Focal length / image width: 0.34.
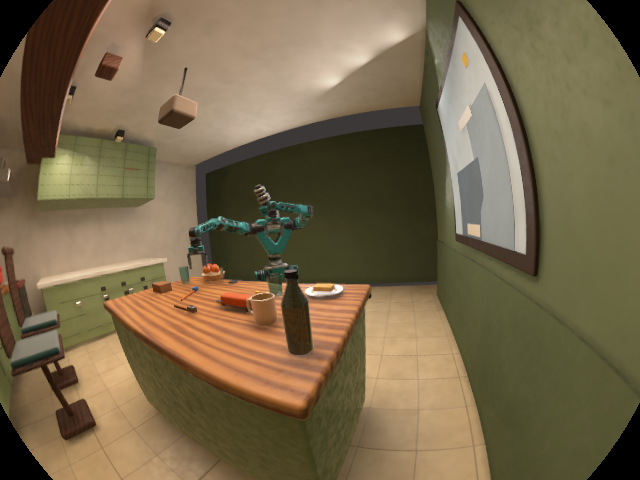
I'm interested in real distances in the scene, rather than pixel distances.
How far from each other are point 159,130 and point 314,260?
374.3 centimetres

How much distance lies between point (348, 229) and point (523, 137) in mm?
3583

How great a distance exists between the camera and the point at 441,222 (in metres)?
2.550

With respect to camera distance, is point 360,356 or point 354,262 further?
point 354,262

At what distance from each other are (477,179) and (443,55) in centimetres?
104.8

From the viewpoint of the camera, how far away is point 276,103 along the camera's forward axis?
99.01 inches

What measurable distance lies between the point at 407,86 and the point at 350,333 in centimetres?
293.8

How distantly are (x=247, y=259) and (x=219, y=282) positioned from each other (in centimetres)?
381.7

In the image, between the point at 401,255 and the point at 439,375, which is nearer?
the point at 439,375

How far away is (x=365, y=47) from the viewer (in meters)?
1.492

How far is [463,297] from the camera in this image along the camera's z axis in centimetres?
154.3

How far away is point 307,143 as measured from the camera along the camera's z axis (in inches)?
164.52

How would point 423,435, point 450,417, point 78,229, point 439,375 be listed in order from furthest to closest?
point 78,229 > point 439,375 > point 450,417 > point 423,435

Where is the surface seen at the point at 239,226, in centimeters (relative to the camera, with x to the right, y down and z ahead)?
(-62.0, -10.4, 158.8)

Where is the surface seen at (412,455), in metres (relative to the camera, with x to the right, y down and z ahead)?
(0.482, 1.123, 0.647)

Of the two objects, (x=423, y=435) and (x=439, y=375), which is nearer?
(x=423, y=435)

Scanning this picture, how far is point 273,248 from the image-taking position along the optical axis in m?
1.775

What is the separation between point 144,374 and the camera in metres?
0.733

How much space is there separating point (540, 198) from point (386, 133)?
3.646 m

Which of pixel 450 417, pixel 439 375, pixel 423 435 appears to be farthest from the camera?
pixel 439 375

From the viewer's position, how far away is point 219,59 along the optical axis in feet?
4.664

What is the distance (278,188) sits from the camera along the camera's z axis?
14.809 feet

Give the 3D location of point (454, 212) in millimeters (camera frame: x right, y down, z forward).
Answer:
(1271, -260, 1763)
